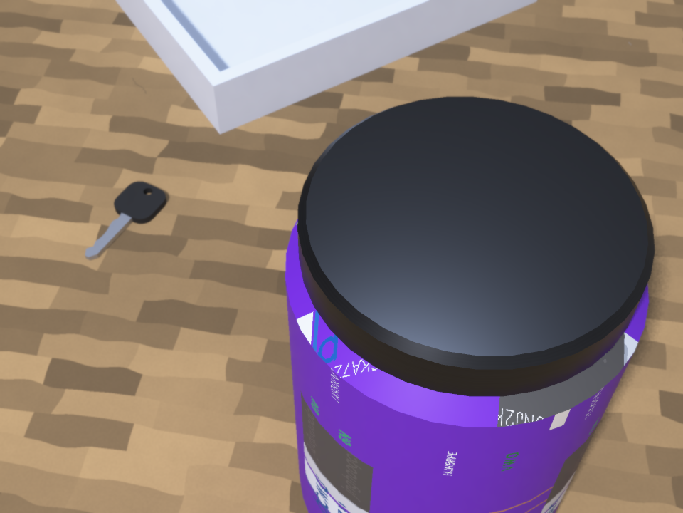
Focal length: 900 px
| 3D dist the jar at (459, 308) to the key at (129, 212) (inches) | 9.0 |
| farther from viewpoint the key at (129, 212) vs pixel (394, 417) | key at (129, 212) |
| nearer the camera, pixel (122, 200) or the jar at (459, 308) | jar at (459, 308) |
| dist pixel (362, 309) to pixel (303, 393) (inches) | 2.1 |
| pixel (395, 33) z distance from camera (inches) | 17.2 |
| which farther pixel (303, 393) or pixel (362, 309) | pixel (303, 393) |
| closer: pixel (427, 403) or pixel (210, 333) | pixel (427, 403) |
